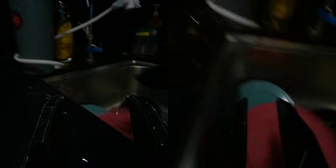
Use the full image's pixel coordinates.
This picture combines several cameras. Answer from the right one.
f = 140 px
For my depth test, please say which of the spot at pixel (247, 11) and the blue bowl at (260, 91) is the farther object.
the blue bowl at (260, 91)
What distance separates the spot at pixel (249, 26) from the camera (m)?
0.361 m
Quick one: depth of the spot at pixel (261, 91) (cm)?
40.7 cm
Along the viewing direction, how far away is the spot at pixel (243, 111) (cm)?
8.2 cm
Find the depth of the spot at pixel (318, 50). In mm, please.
379 mm
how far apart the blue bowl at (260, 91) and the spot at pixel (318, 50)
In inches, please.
7.7 in
